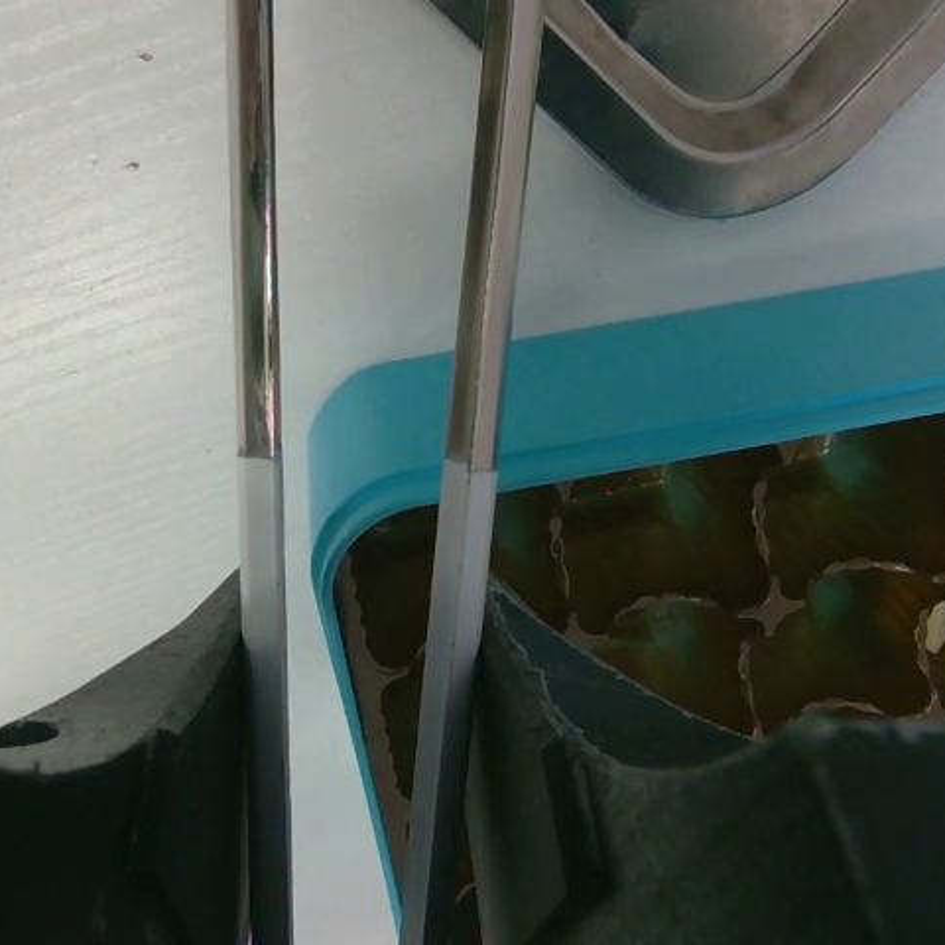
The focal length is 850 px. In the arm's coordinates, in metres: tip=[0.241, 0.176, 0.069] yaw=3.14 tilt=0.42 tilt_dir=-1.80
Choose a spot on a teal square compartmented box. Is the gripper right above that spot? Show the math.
Teal square compartmented box: pixel (859, 483)
Where the gripper would land: (362, 571)
Offset right in the picture: about 0.114 m
Offset up in the picture: about -0.006 m, ignoring height (the point only appears above the landing spot because of the viewpoint)
Picture right, in the arm's axes = (cos(yaw), sin(yaw)) = (cos(3.14), sin(3.14)) = (-1.000, 0.002)
Picture up, in the arm's axes = (-sin(yaw), cos(yaw)) = (-0.002, -1.000)
Move = offset right * picture right + offset up * picture up = 0.114 * (-1.000, 0.002) + (-0.006) * (-0.002, -1.000) = (-0.114, 0.006) m
New position = tip + move = (0.241, 0.176) + (-0.114, 0.006) = (0.127, 0.182) m
Distance to move = sqrt((-0.114)^2 + 0.006^2) = 0.114 m
Lined up (within 0.02 m)? 0.114 >= 0.02, so no
